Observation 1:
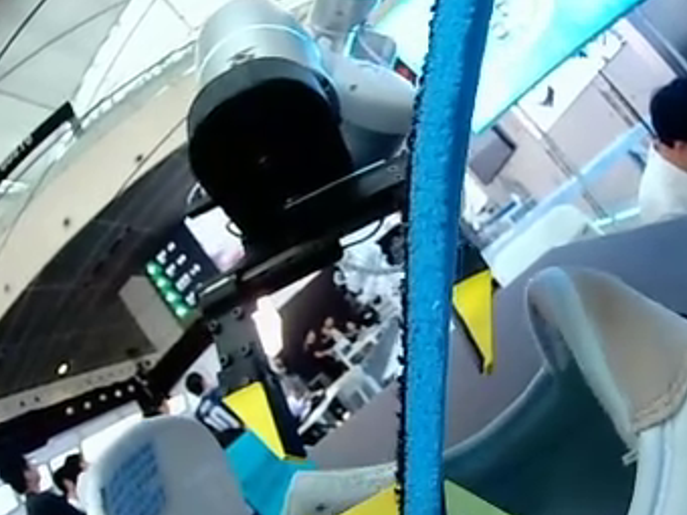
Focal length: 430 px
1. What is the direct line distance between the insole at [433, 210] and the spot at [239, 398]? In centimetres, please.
Approx. 14.2cm.
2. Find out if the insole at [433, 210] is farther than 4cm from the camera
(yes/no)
Yes.
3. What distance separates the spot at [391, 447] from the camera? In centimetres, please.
Approx. 52.4cm.
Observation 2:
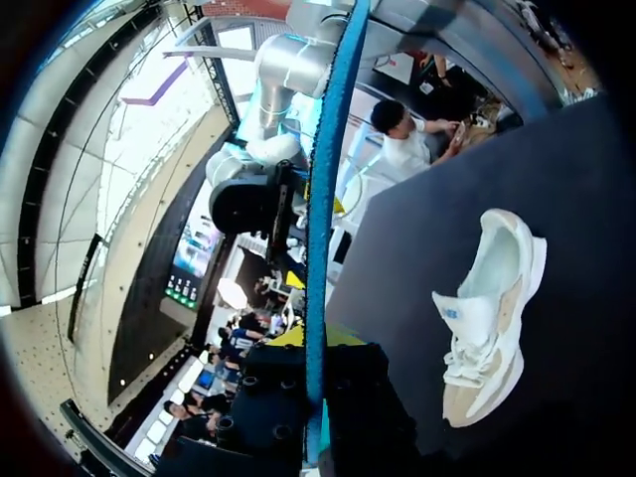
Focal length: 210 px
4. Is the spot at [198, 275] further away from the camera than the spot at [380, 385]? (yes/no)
Yes.
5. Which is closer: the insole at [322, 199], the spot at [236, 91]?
The insole at [322, 199].
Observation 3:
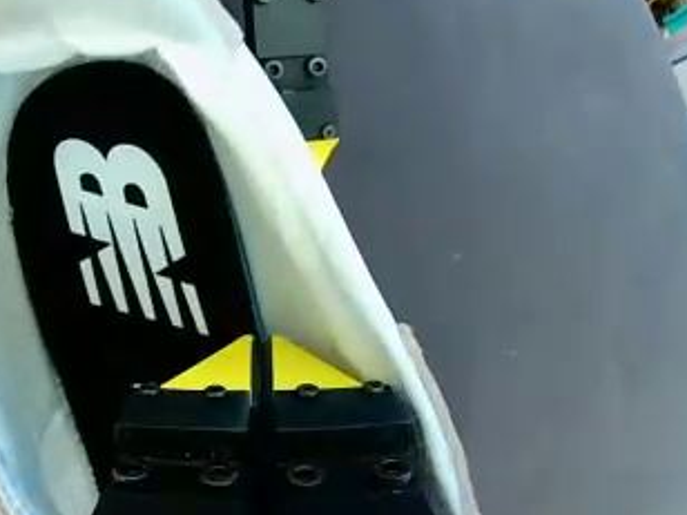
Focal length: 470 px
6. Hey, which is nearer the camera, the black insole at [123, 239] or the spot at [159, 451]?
The spot at [159, 451].
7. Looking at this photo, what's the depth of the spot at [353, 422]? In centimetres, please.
Approx. 8.2cm.
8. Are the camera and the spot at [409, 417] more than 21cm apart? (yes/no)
No.
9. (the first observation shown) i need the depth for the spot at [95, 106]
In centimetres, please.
Approx. 521.4cm.
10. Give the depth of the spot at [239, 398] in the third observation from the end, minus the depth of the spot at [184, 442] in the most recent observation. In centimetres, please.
9.7cm.
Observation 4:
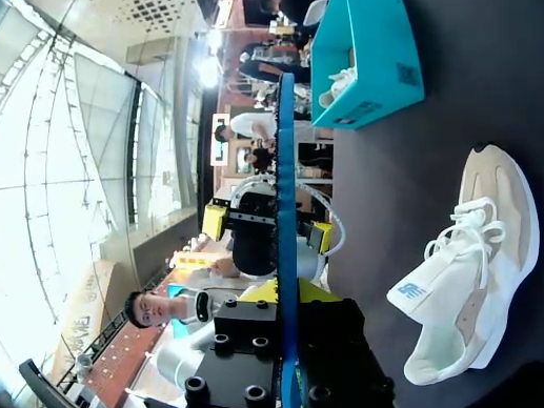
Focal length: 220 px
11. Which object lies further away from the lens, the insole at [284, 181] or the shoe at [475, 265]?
The shoe.
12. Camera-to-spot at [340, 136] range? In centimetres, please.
Approx. 79.5cm.
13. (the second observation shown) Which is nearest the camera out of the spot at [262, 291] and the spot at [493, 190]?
The spot at [493, 190].
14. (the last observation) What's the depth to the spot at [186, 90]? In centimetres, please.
Approx. 525.2cm.
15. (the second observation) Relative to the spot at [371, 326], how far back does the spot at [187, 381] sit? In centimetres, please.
Approx. 384.0cm.
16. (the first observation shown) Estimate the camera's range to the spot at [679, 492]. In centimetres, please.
Approx. 5.2cm.
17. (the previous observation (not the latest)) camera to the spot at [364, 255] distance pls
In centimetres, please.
Approx. 18.1cm.
